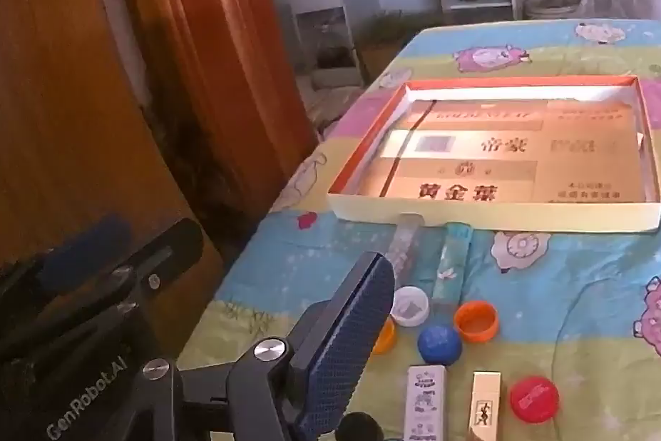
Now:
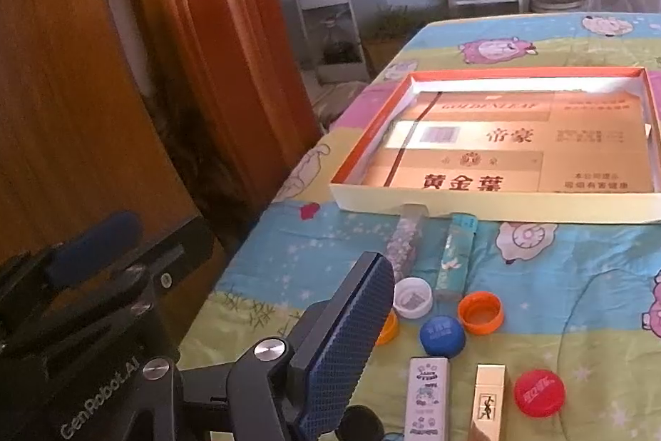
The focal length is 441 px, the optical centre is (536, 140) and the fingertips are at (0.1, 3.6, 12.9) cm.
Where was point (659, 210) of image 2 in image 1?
[651, 219]
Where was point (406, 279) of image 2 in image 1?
[404, 288]
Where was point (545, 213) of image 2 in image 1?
[538, 223]
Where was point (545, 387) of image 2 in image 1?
[539, 394]
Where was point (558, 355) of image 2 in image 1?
[552, 363]
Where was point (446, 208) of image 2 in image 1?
[441, 217]
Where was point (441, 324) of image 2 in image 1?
[438, 333]
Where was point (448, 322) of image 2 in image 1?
[445, 330]
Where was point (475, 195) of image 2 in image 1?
[470, 204]
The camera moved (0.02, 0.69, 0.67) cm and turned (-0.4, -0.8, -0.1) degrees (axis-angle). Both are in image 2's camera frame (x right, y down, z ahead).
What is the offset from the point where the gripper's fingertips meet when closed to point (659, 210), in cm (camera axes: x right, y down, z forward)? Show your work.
In image 1: (651, 219)
Lens distortion: small
Without the rotation = (651, 219) rotated by (0.4, 0.8, 0.1) degrees = (657, 216)
Parallax in y = 216 - 210 = 6 px, too small to triangulate
Depth by eye ≈ 33.6 cm
Right of the camera ≈ 9.8 cm
Down from the camera ≈ 5.5 cm
Offset = (right, down, depth) - fingertips = (9.8, 5.5, 33.6) - (0.1, 3.6, 12.9) = (9.7, 1.9, 20.7) cm
Between the fingers? no
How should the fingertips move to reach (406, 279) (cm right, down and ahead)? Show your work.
In image 1: (404, 288)
Lens distortion: too large to triangulate
Depth by eye ≈ 30.3 cm
Right of the camera ≈ -9.5 cm
Down from the camera ≈ 10.2 cm
Offset = (right, down, depth) - fingertips = (-9.5, 10.2, 30.3) - (0.1, 3.6, 12.9) = (-9.6, 6.6, 17.4) cm
Between the fingers? no
